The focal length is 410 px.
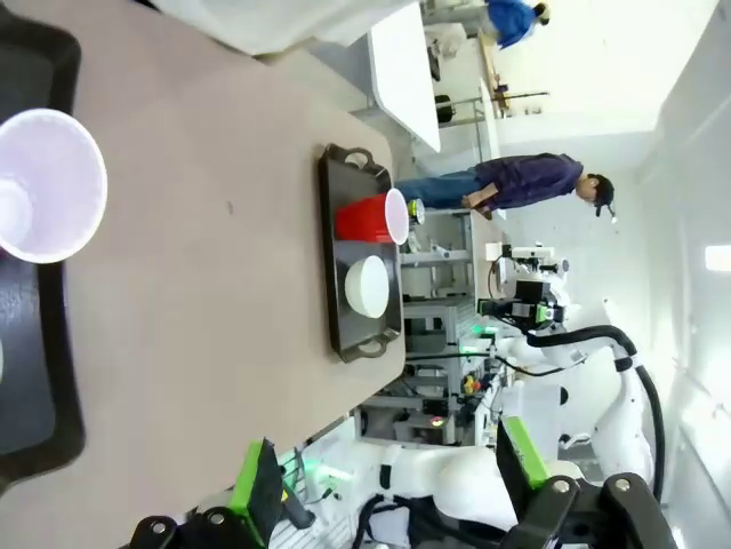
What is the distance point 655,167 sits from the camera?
410.0 centimetres

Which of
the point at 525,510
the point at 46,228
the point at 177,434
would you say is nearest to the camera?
the point at 525,510

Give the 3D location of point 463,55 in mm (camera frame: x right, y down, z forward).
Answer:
(1091, -2945, 4363)

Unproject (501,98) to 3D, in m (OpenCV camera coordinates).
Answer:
(1.532, -2.363, 4.379)

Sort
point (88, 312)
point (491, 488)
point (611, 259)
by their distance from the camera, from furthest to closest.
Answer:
1. point (611, 259)
2. point (491, 488)
3. point (88, 312)

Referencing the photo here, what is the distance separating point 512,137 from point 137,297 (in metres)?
4.988

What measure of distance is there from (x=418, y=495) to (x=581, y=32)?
16.044 ft

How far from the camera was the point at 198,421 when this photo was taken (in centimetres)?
45.1

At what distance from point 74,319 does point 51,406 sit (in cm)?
8.2

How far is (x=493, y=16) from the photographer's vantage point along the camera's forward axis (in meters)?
3.548

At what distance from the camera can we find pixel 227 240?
497 millimetres

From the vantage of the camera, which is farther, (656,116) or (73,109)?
(656,116)

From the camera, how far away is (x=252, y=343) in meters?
0.548

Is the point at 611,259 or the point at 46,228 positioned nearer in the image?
the point at 46,228

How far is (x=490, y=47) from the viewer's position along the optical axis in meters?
4.111

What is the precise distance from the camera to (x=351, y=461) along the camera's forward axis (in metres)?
0.984

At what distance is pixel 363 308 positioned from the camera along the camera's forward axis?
807mm

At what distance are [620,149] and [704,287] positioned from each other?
197.8 cm

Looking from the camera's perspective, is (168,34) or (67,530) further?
(168,34)

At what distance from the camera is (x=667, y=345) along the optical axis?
400.0cm

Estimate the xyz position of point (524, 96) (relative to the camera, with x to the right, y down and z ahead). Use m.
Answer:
(1.787, -2.367, 4.263)

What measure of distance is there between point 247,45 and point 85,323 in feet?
1.359

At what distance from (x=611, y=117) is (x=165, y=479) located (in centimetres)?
517.4
